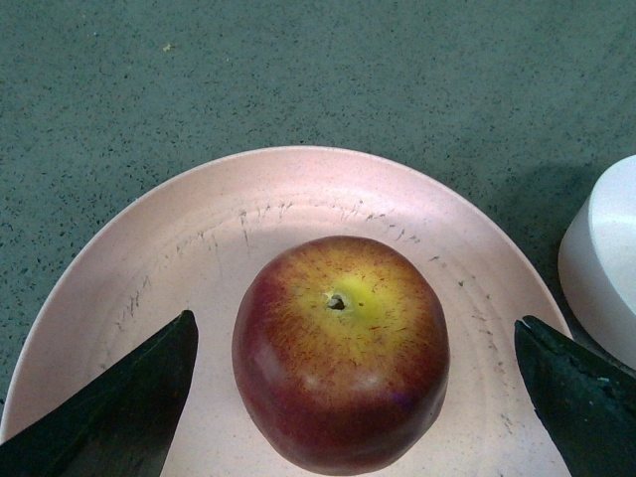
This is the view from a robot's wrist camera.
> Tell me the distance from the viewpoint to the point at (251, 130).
24.8 cm
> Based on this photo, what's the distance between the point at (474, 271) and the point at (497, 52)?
20.8 cm
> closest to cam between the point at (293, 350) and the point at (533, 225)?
the point at (293, 350)
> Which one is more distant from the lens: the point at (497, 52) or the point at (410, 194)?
the point at (497, 52)
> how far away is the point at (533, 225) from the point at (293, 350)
17.7 cm
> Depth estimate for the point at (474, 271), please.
19.4 cm
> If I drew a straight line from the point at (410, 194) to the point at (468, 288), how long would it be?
5.5 cm
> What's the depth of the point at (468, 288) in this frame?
19.4 cm
